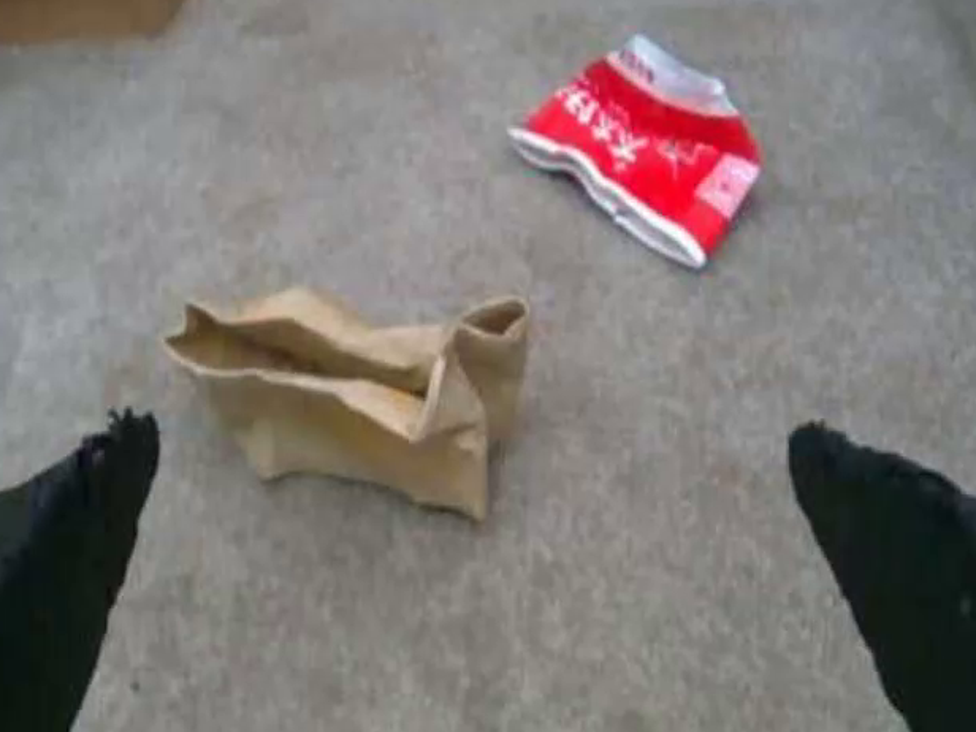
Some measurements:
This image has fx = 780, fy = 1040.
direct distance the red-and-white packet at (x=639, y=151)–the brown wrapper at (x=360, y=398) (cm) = 28.0
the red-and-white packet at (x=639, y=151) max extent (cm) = 14.9
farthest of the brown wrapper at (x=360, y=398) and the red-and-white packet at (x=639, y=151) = red-and-white packet
